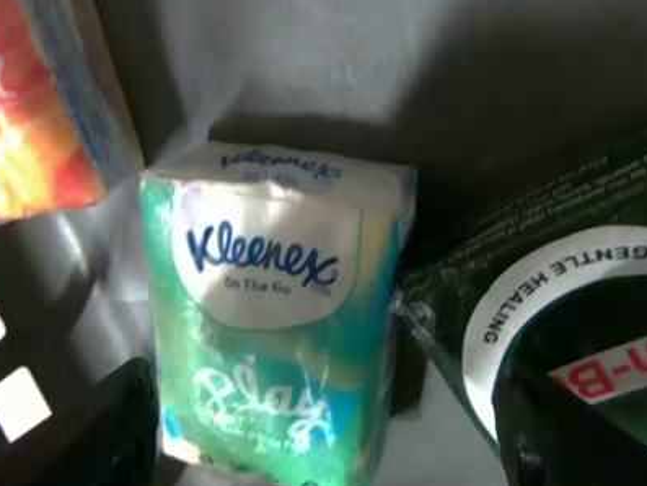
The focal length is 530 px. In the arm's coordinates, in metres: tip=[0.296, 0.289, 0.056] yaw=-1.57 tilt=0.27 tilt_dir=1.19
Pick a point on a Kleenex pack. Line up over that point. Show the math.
Kleenex pack: pixel (277, 292)
Spot straight below the gripper: (322, 373)
Gap right in the image ≈ -0.009 m
Gap up in the image ≈ 0.015 m
Image right, in the arm's axes = (cos(yaw), sin(yaw)) = (cos(-1.57), sin(-1.57)) = (0.001, -1.000)
Image up, in the arm's axes = (-sin(yaw), cos(yaw)) = (1.000, 0.001)
Move = gap right × image right + gap up × image up = -0.009 × (0.001, -1.000) + 0.015 × (1.000, 0.001) = (0.015, 0.009) m
Target = tip + move = (0.296, 0.289) + (0.015, 0.009) = (0.311, 0.298) m
Length of the move = √(0.015² + 0.009²) = 0.017 m
Lined up to begin with (within 0.02 m)? 0.017 < 0.02, so yes
